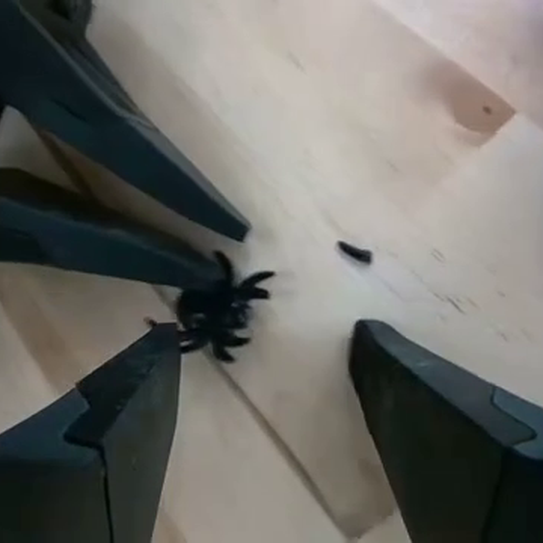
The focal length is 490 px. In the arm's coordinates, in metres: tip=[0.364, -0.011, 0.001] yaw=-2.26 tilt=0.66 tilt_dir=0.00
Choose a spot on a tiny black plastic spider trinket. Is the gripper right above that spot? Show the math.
Tiny black plastic spider trinket: pixel (211, 308)
Spot straight below the gripper: (287, 350)
Error right in the image ≈ -0.017 m
Error up in the image ≈ 0.010 m
Image right, in the arm's axes = (cos(yaw), sin(yaw)) = (cos(-2.26), sin(-2.26)) = (-0.636, -0.772)
Image up, in the arm's axes = (-sin(yaw), cos(yaw)) = (0.772, -0.636)
Move = error right * image right + error up * image up = -0.017 * (-0.636, -0.772) + 0.010 * (0.772, -0.636) = (0.019, 0.007) m
Goal = tip + move = (0.364, -0.011) + (0.019, 0.007) = (0.383, -0.004) m
Distance to move = sqrt(0.019^2 + 0.007^2) = 0.02025 m
Lined up (within 0.02 m)? 0.02025 >= 0.02, so no
